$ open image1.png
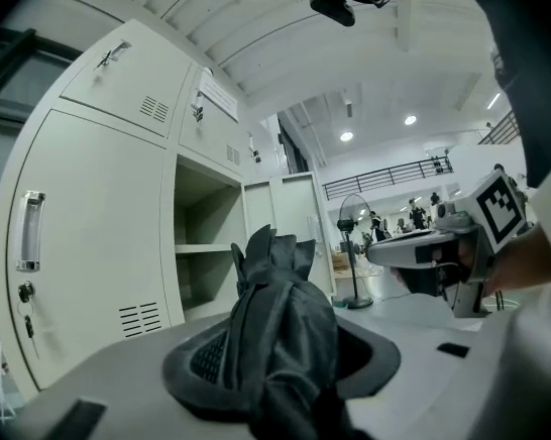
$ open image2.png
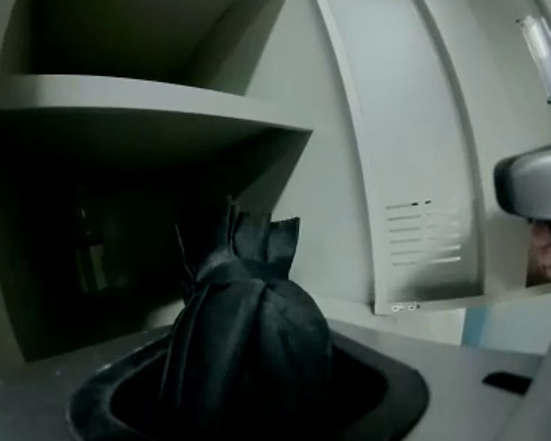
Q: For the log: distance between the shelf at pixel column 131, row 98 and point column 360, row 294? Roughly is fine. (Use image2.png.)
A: Approximately 0.3 m.
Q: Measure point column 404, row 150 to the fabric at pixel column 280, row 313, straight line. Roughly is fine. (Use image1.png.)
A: Approximately 7.2 m.
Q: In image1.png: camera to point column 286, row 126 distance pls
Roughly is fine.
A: Approximately 4.2 m.
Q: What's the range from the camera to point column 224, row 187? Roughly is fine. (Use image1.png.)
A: Approximately 0.6 m.
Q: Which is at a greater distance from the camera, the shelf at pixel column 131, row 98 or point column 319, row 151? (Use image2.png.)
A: Point column 319, row 151.
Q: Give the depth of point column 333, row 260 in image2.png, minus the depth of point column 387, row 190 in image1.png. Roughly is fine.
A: -4.7 m.
